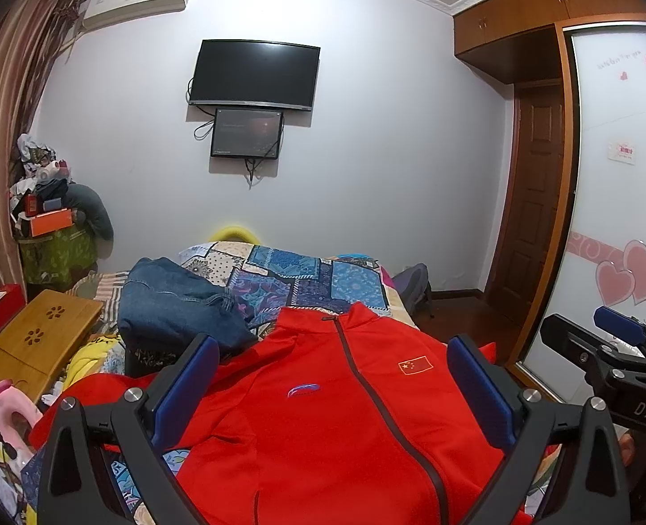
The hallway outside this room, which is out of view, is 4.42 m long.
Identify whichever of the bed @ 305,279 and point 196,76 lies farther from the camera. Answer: Point 196,76
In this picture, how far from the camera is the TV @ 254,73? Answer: 47.6 inches
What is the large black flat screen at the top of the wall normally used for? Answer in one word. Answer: Watching
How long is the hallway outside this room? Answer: The hallway is 4.42 m long.
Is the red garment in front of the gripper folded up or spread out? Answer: The red garment is spread out.
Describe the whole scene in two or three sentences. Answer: This is a lived-in bedroom with clothes laid on a bed covered in patterned fabric, and black gripper arms with blue pads reaching in from the bottom and right. Two dark screens hang on the pale wall, with a pile of belongings by the curtain on the left. On the right there is a brown door and a white panel decorated with pink hearts.
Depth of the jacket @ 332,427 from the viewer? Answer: 12.7 inches
